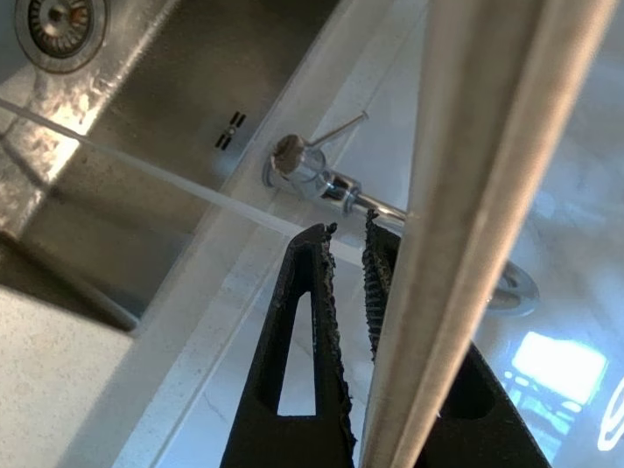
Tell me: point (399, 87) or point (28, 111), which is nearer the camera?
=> point (28, 111)
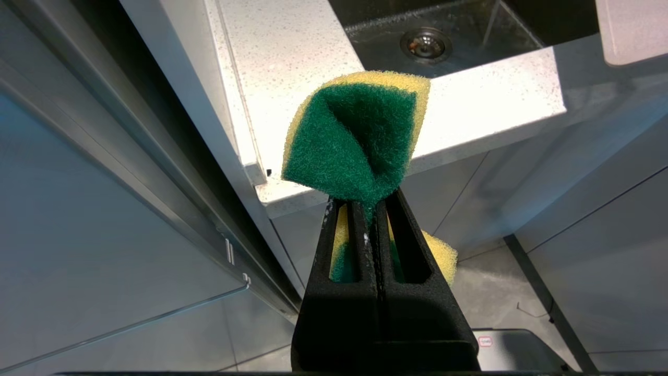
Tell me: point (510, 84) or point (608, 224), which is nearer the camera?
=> point (510, 84)
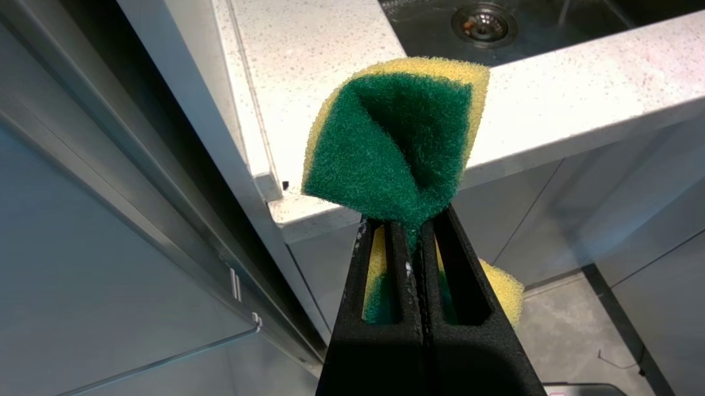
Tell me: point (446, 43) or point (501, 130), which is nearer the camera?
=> point (501, 130)
